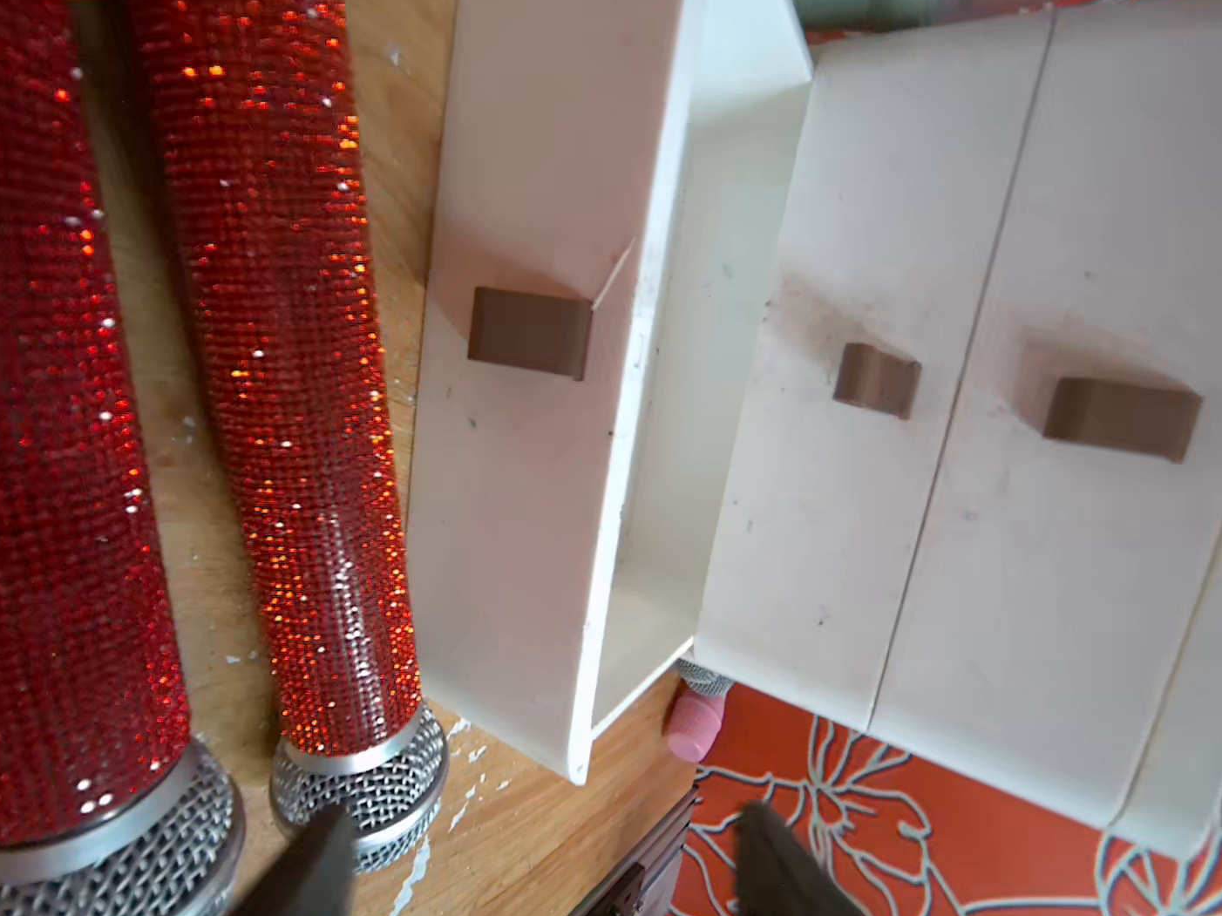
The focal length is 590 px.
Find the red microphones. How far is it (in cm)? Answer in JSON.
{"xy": [288, 353], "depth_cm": 13.1}
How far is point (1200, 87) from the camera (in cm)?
17.9
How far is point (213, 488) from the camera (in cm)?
15.1
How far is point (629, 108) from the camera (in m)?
0.152
